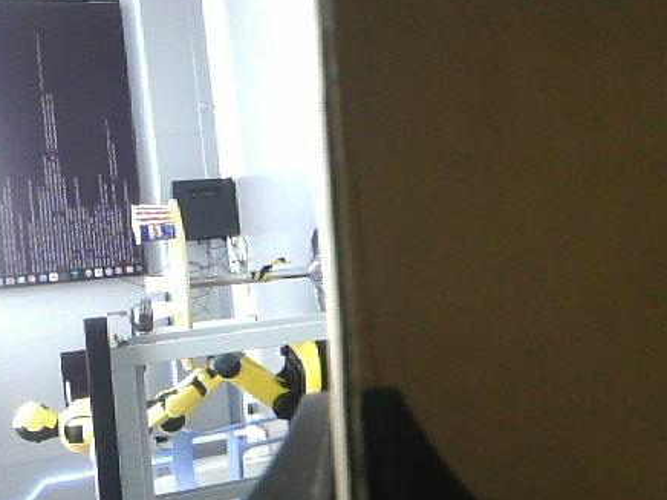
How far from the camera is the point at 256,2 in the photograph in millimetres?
4331

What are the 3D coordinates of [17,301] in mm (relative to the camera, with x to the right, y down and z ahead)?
(-1915, 316, 4656)

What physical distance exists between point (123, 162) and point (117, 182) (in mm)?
133

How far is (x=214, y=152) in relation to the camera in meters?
4.981

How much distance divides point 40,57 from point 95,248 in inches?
48.53

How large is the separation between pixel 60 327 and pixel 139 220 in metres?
1.778

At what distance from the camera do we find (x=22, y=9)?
4.745 meters

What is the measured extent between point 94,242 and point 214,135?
103.0cm

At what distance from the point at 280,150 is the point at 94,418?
2.745 m

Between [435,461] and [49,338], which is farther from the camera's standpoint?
[49,338]

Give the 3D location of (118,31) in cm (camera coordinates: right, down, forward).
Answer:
(-136.7, -139.6, 486.2)

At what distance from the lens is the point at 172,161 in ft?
16.087

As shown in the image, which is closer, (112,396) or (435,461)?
(435,461)

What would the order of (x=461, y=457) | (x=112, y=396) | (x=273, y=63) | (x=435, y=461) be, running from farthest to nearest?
(x=273, y=63), (x=112, y=396), (x=461, y=457), (x=435, y=461)

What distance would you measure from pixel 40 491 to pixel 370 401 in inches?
199.96

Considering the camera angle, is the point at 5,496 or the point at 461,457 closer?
the point at 461,457

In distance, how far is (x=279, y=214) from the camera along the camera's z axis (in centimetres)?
426.0

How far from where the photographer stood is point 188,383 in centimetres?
299.8

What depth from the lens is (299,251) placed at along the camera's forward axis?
4000 mm

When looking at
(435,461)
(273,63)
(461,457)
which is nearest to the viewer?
(435,461)

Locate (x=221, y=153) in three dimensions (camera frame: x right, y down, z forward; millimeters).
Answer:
(-743, -639, 5011)

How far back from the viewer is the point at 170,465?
391.7 centimetres

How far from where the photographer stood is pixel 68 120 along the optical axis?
4775 mm
